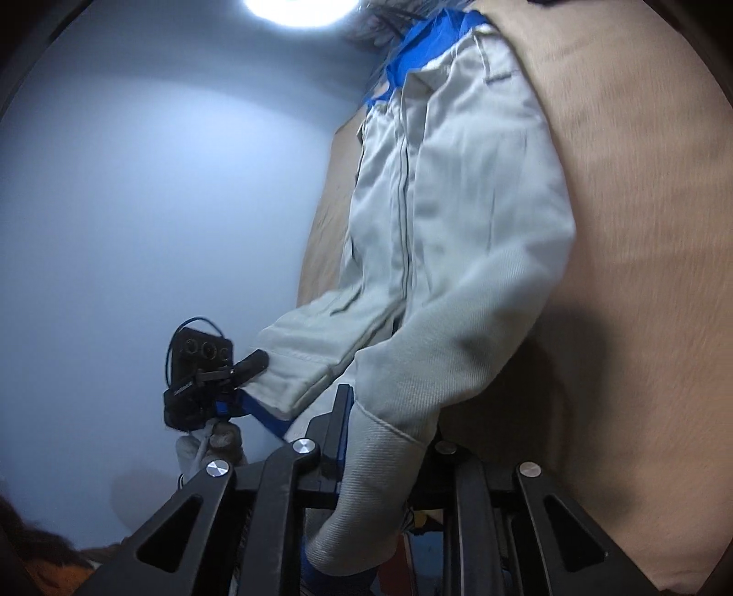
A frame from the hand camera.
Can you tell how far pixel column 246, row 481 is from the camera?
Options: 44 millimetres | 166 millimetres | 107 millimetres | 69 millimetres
69 millimetres
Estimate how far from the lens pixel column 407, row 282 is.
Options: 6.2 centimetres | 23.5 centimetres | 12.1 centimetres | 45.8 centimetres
23.5 centimetres
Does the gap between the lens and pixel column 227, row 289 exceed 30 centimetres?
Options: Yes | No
Yes
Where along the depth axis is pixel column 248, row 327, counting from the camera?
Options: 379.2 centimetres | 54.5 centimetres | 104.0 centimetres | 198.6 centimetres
54.5 centimetres
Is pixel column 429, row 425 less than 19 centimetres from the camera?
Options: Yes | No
Yes
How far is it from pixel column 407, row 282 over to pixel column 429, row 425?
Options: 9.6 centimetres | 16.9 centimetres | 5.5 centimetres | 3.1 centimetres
16.9 centimetres
